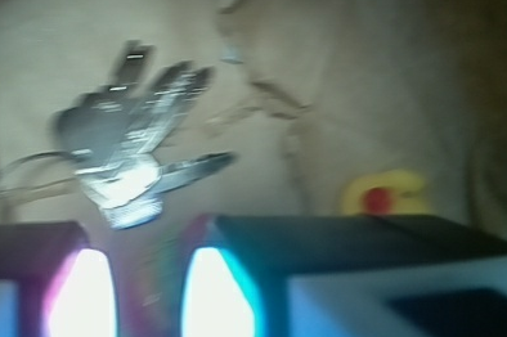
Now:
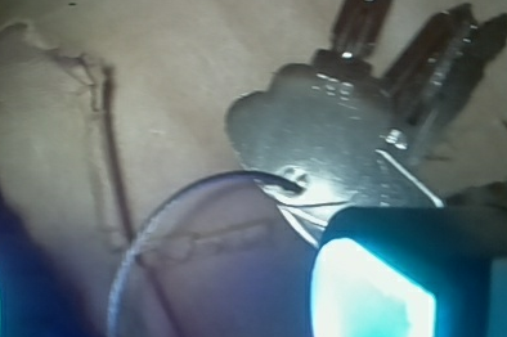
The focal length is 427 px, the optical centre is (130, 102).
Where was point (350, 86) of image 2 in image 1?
[120, 106]
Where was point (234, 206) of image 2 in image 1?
[56, 172]
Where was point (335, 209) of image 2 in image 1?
[110, 172]
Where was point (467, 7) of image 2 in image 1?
[184, 63]
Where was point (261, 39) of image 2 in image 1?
[76, 77]
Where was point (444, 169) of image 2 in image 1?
[170, 150]
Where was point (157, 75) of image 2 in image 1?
[15, 96]
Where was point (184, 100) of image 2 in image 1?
[31, 112]
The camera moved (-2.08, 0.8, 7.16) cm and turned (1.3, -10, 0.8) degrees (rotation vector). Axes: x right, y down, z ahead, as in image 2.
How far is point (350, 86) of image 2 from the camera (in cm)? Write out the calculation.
In image 1: (120, 106)
Lens distortion: small
Corrected for the turn = (120, 106) rotated by (-1.3, 10, -0.8) degrees = (195, 115)
Shift in x = 195 - 350 = -155 px
Pixels from centre = 195 - 130 = 65 px
Depth = (focal length · move right - pixels from centre · move ahead) / shift = (427 · (-2.08) - 65 · 7.16) / (-155) = (-888.16 - 465.4) / (-155) = -1353.56 / (-155) = 8.7 cm
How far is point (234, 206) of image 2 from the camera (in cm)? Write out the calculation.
In image 1: (56, 172)
Lens distortion: small
Corrected for the turn = (56, 172) rotated by (-1.3, 10, -0.8) degrees = (132, 181)
Shift in x = 132 - 234 = -102 px
Pixels from centre = 132 - 130 = 2 px
Depth = (focal length · move right - pixels from centre · move ahead) / shift = (427 · (-2.08) - 2 · 7.16) / (-102) = (-888.16 - 14.32) / (-102) = -902.48 / (-102) = 8.8 cm
